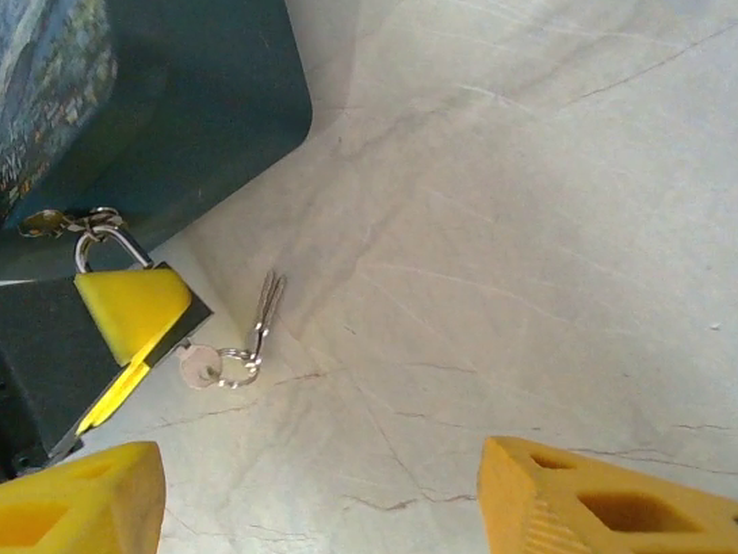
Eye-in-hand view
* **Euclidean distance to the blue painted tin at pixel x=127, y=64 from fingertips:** 112 mm
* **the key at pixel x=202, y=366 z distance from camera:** 220 mm
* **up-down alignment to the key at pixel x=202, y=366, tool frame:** 61 mm down
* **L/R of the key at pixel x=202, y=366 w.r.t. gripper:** Left
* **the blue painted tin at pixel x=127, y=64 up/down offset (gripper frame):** 59 mm up
